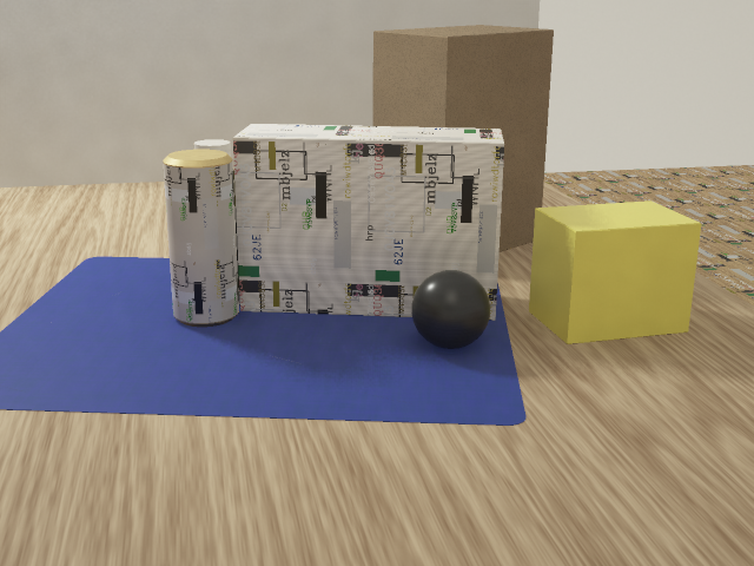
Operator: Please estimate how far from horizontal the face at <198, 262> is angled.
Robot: about 90 deg
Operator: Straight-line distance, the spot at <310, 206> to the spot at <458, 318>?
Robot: about 0.158 metres
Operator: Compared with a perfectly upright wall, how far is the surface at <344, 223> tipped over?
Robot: about 0 deg
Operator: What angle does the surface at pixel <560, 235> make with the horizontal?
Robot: about 90 deg
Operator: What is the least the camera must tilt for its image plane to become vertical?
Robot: about 19 deg
